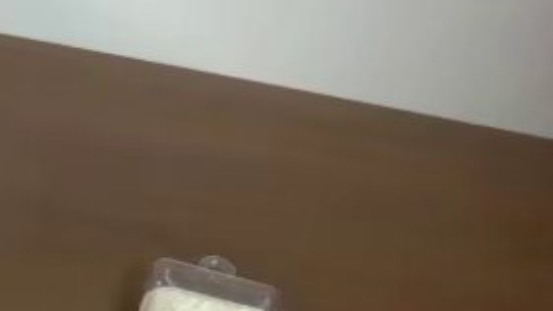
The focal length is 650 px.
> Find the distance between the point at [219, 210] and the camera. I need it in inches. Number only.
17.0
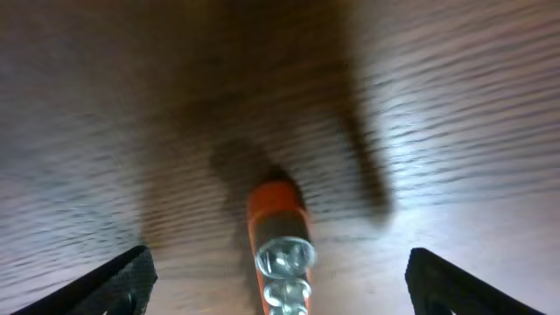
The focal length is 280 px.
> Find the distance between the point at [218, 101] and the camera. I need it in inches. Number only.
2.7
